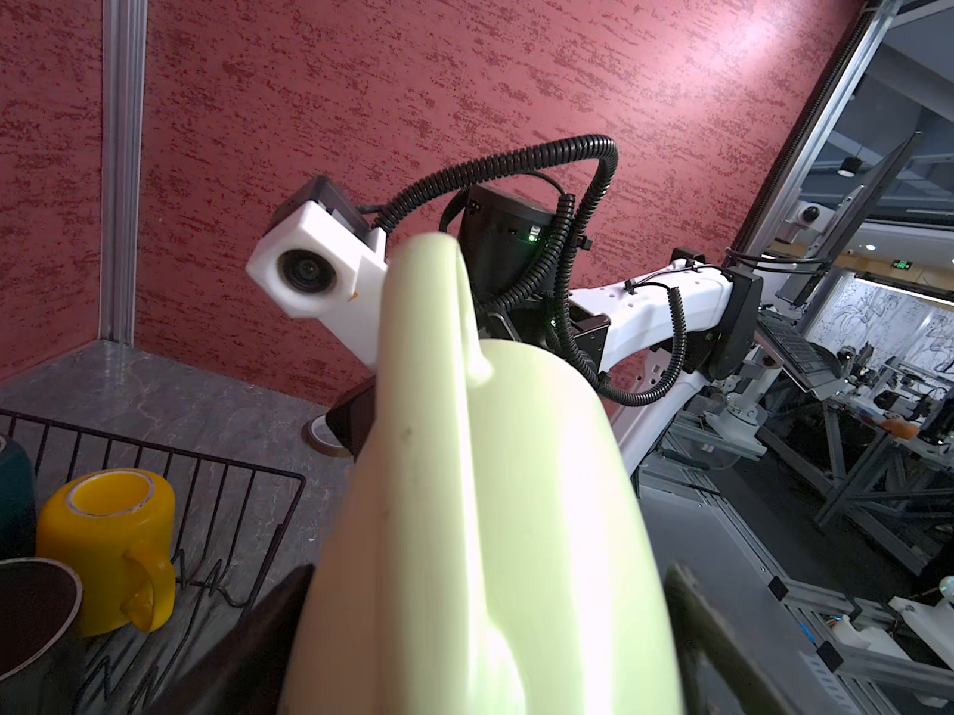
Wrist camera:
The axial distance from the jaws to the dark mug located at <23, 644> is 8 cm.
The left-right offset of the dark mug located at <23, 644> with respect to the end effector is 26 cm left.
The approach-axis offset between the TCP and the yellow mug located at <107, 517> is 16 cm.
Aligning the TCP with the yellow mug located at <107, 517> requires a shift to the left.
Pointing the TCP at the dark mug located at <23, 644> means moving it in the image down.
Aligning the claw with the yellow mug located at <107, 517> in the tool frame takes 28 cm left and 15 cm down.
